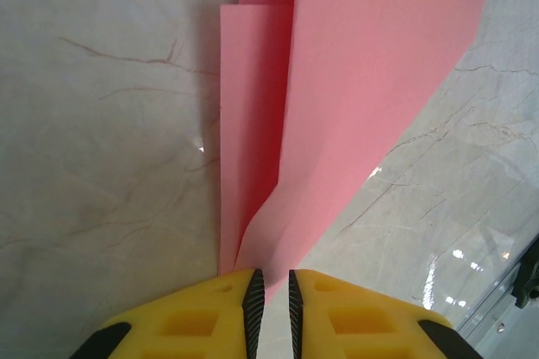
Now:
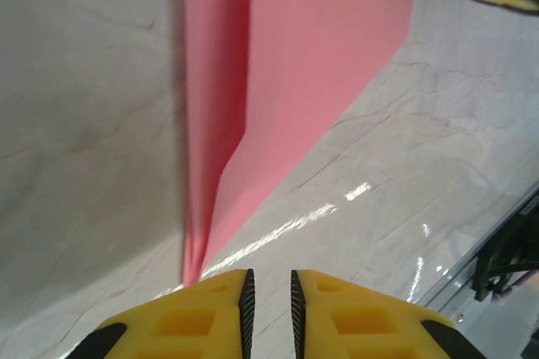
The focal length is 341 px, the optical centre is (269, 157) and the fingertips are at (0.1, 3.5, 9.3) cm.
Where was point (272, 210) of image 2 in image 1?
[319, 257]
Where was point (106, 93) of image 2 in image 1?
[112, 156]
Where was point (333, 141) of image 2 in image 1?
[387, 170]
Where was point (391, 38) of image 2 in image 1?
[457, 40]
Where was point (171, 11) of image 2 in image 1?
[197, 34]
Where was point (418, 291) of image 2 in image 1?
[462, 308]
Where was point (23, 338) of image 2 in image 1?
out of view
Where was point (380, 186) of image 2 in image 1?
[433, 210]
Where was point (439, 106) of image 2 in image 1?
[499, 113]
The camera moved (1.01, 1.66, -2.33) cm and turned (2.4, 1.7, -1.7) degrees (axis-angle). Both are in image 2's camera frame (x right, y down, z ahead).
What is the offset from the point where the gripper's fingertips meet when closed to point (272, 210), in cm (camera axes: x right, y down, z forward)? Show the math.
Same point in image 1: (319, 257)
Lens distortion: small
Corrected for the turn = (319, 257) rotated by (-2.4, -1.7, 1.7) degrees = (306, 274)
Shift in y = 274 - 210 = 64 px
Pixels from centre = 274 - 157 = 117 px
Depth = (focal length * move down - pixels from centre * move ahead) / shift = (341 * 1.66 - 117 * (-2.33)) / 64 = (566.06 - (-272.61)) / 64 = 838.67 / 64 = 13.1 cm
Right of the camera = (x - centre x) * depth / focal length = (272 - 269) * 13.1 / 341 = 0.1 cm
Down from the camera = (y - centre y) * depth / focal length = (210 - 157) * 13.1 / 341 = 2.0 cm
From the fingertips = (right, down, depth) - fingertips = (0.1, 2.0, 13.1) - (0.1, 3.5, 9.3) = (0.0, -1.5, 3.8) cm
Between the fingers? no
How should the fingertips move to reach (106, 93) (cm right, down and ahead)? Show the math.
Same point in image 1: (112, 156)
Lens distortion: small
Corrected for the turn = (112, 156) rotated by (-2.4, -1.7, 1.7) degrees = (99, 165)
Shift in y = 165 - 93 = 72 px
Pixels from centre = 165 - 157 = 8 px
Depth = (focal length * move down - pixels from centre * move ahead) / shift = (341 * 1.66 - 8 * (-2.33)) / 72 = (566.06 - (-18.64)) / 72 = 584.7 / 72 = 8.1 cm
Right of the camera = (x - centre x) * depth / focal length = (106 - 269) * 8.1 / 341 = -3.9 cm
Down from the camera = (y - centre y) * depth / focal length = (93 - 157) * 8.1 / 341 = -1.5 cm
From the fingertips = (right, down, depth) - fingertips = (-3.9, -1.5, 8.1) - (0.1, 3.5, 9.3) = (-4.0, -5.0, -1.2) cm
Between the fingers? no
